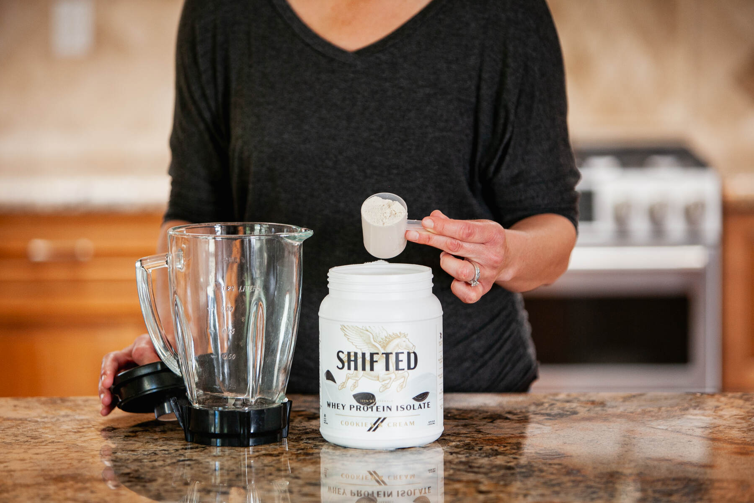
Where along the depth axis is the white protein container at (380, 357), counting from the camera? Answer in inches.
53.8 inches

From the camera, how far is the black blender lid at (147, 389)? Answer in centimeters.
150.2 centimeters

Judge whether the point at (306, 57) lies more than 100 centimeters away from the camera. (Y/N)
Y

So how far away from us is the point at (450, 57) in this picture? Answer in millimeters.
1849 millimeters

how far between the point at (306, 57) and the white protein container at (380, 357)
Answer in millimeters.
680 millimeters

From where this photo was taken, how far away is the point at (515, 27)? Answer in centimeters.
184.0 centimeters

